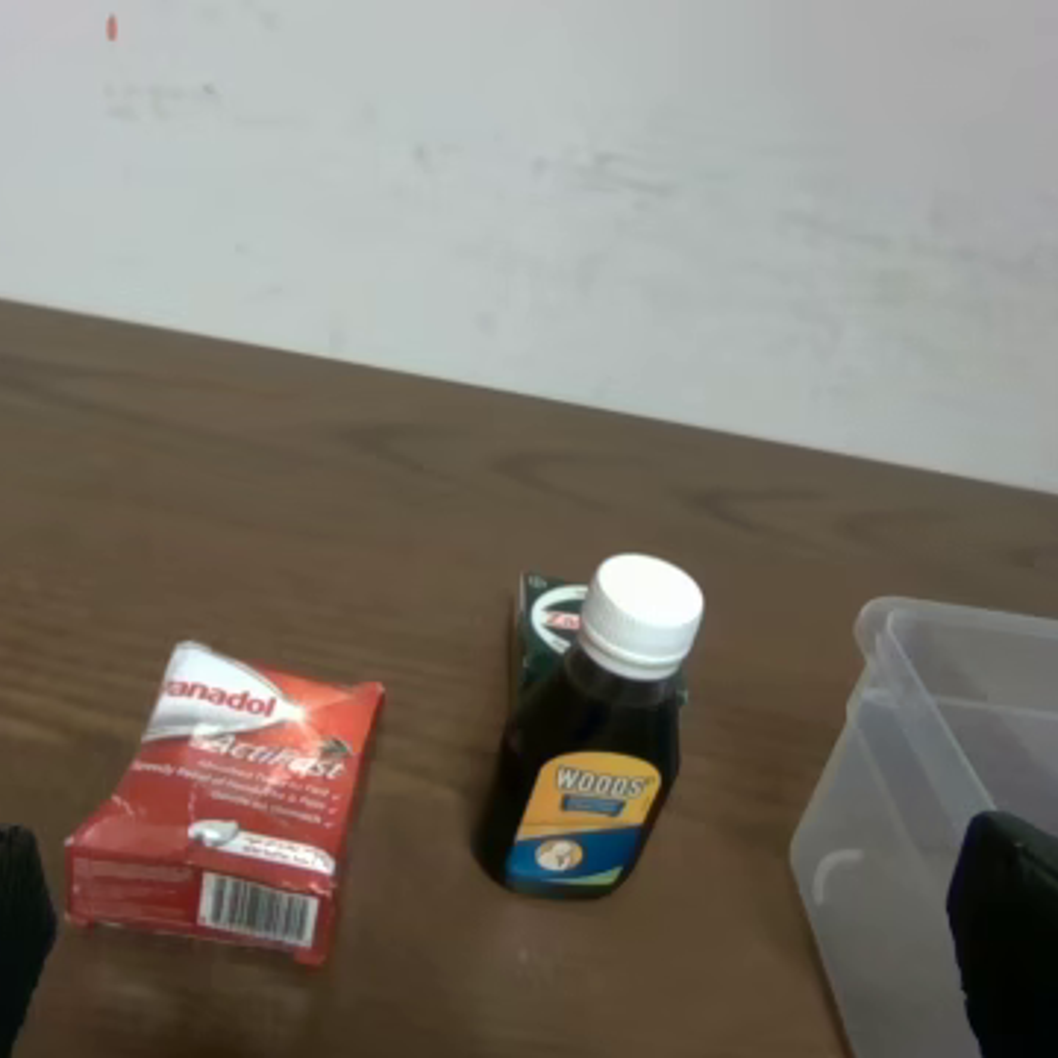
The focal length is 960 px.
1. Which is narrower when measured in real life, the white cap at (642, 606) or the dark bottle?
white cap
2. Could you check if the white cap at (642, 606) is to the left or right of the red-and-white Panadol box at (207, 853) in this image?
right
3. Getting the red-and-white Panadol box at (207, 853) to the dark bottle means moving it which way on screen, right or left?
right
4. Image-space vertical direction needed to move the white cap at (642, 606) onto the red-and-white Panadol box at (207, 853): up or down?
down
